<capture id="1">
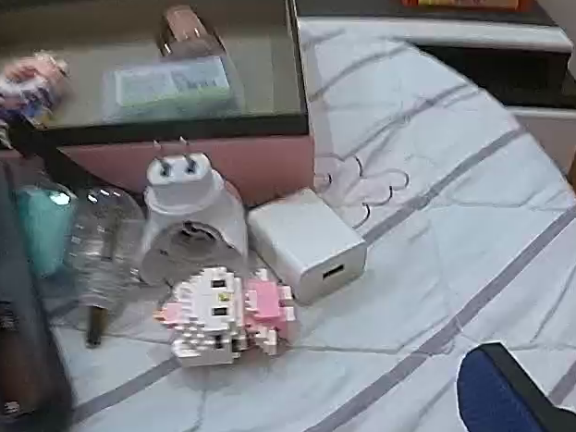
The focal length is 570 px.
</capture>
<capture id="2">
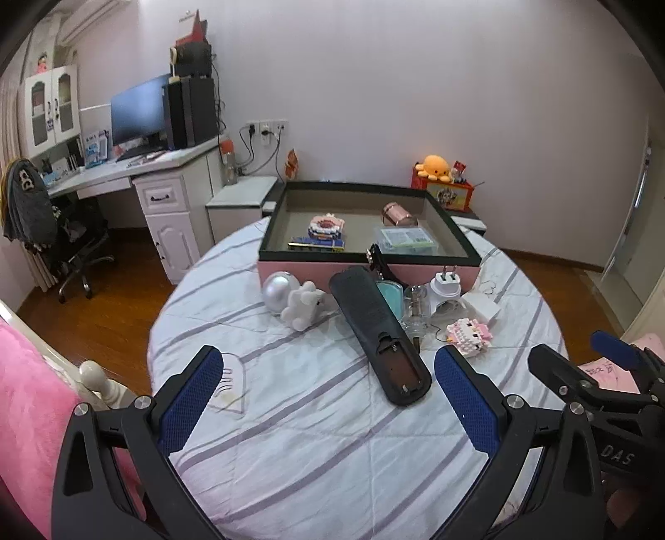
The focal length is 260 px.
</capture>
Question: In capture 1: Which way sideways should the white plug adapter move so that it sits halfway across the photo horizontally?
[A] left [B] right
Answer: B

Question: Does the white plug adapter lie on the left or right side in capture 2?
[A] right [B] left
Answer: A

